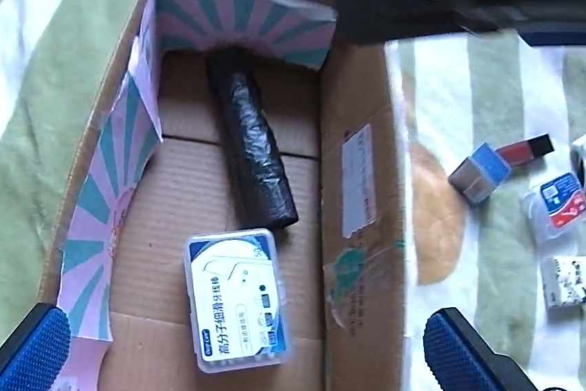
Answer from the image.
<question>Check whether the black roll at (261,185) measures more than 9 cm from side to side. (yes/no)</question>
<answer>no</answer>
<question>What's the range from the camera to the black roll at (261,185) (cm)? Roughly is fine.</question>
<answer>30 cm</answer>
